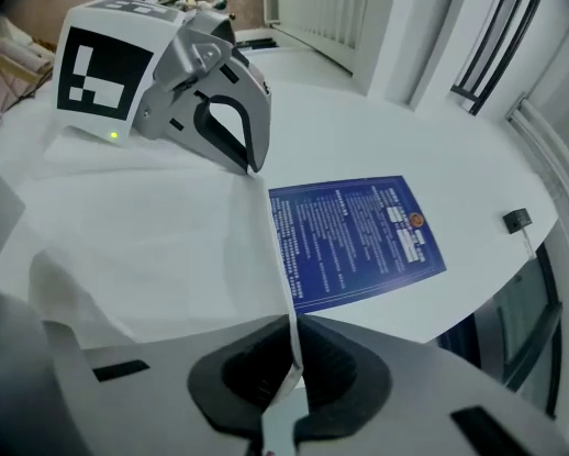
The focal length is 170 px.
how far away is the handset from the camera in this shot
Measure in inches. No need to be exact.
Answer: The camera can't see the handset from here.
